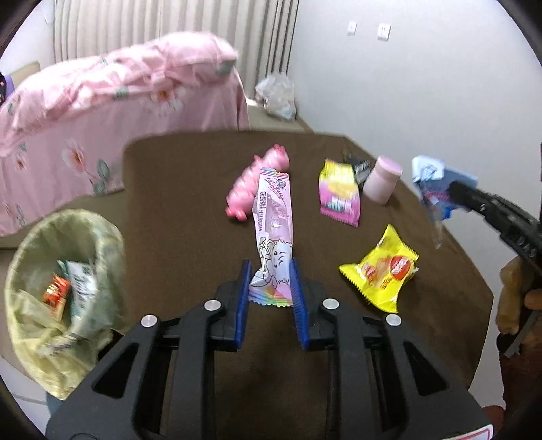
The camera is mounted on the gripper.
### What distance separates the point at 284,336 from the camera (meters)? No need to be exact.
About 0.15 m.

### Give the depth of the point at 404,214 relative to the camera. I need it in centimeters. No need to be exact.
Looks like 32 cm.

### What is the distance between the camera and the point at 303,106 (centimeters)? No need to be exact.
Roughly 166 cm.

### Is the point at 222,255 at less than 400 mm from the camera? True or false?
true

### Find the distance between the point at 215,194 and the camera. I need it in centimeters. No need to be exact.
25 cm.

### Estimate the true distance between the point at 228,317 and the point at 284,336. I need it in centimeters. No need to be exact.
Close to 10 cm.

